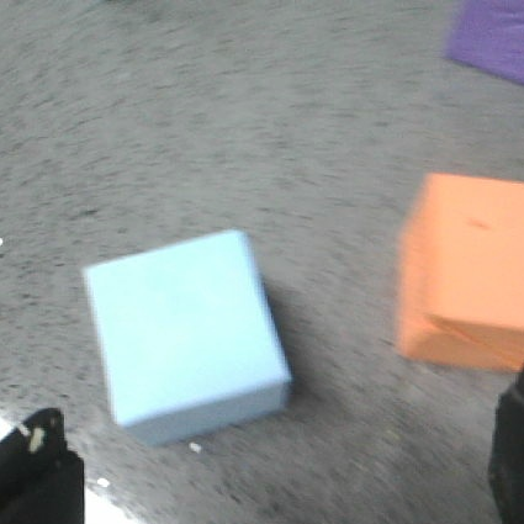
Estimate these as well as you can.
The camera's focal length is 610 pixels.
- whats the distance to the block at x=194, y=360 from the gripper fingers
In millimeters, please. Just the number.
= 95
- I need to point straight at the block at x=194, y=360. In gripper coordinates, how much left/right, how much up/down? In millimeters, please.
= 30 to the left and 27 down
